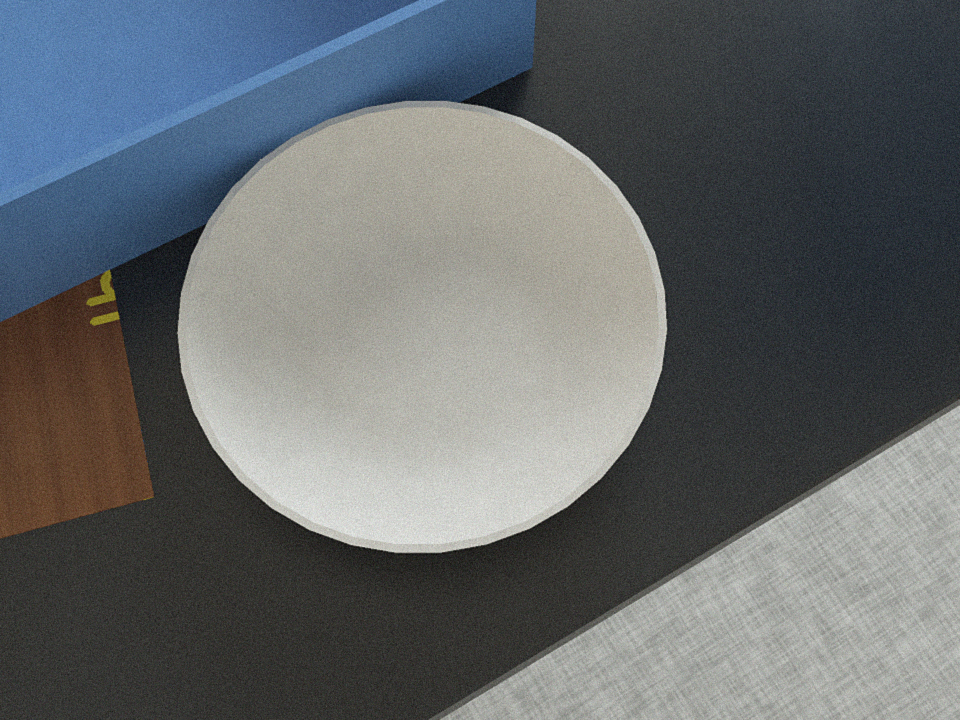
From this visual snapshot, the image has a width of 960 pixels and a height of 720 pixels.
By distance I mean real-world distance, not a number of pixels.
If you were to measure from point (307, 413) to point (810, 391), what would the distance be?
201mm

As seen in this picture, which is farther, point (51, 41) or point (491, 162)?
point (51, 41)

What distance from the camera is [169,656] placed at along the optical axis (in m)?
0.464

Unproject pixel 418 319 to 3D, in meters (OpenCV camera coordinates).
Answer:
(-0.025, -0.016, 0.507)

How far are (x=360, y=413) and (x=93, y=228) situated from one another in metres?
0.127

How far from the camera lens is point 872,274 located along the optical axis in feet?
1.696

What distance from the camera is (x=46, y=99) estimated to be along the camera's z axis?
54.5 centimetres

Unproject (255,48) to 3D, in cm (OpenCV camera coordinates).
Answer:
(-10.0, -13.9, 55.3)

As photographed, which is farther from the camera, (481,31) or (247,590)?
(481,31)

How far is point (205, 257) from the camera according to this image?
1.591ft

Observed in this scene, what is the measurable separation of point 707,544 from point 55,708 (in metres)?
0.251

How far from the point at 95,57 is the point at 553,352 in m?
0.245

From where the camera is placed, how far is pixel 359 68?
1.593 feet

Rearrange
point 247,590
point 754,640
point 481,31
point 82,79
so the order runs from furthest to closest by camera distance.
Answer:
point 754,640 → point 82,79 → point 481,31 → point 247,590

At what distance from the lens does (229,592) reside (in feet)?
1.551

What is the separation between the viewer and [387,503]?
469mm

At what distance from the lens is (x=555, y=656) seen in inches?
52.99
